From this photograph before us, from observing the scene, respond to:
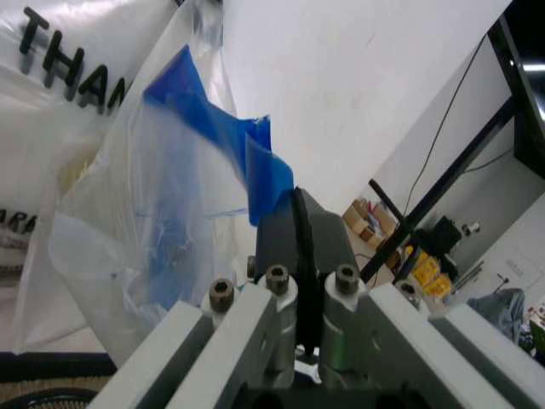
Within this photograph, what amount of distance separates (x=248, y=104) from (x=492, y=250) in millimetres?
5145

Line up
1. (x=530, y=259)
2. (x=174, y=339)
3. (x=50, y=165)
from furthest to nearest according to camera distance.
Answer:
(x=530, y=259) → (x=50, y=165) → (x=174, y=339)

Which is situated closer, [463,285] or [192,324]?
[192,324]

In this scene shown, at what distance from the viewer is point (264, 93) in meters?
0.409

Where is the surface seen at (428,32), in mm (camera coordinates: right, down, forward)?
(284, -235, 496)

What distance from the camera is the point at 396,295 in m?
0.073

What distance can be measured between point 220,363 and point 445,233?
510.3cm

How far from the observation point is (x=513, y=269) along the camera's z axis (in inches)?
155.02

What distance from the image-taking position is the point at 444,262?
14.700 ft

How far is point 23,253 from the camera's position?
1.017 feet

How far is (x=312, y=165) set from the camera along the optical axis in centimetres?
53.9

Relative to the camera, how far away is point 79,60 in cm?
25.3

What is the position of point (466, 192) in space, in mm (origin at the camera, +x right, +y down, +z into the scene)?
(3188, -158, 4496)

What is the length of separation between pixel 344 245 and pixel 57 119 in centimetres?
29.7

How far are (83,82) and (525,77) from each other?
4.490ft

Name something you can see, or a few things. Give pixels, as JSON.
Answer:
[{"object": "garbage bag", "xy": [153, 212]}]

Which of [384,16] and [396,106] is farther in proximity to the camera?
[396,106]

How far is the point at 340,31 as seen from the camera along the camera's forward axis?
417 mm
